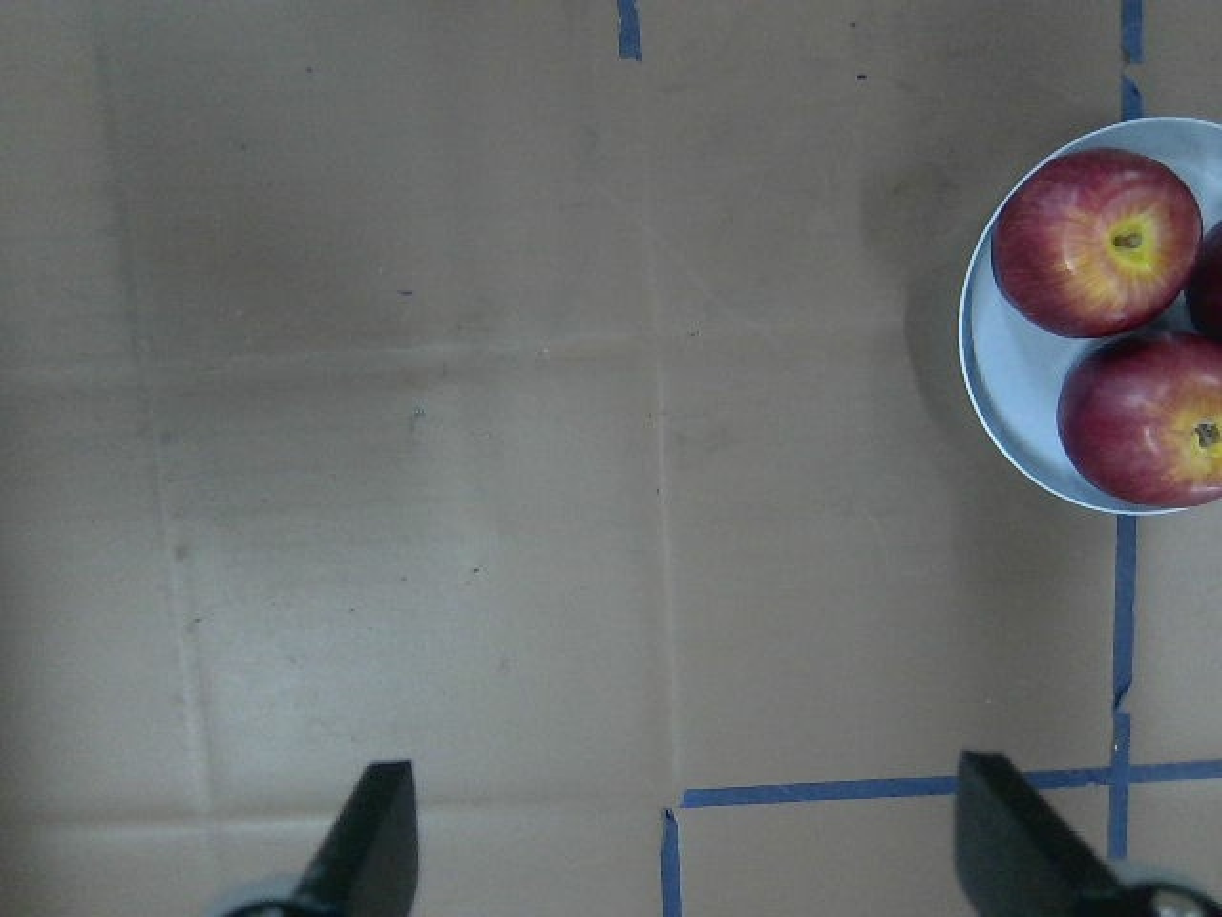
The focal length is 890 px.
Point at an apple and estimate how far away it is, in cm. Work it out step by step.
Pixel: (1096, 237)
Edge pixels: (1030, 176), (1162, 308)
Apparent span = √((1162 − 1030)² + (308 − 176)²) = 187 px
True span ≈ 7.6 cm
Distance = focal length × true span / apparent span = 890 × 7.6 / 187 = 36.2 cm
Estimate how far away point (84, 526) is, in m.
0.446
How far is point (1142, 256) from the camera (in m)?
0.356
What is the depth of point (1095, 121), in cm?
41.6
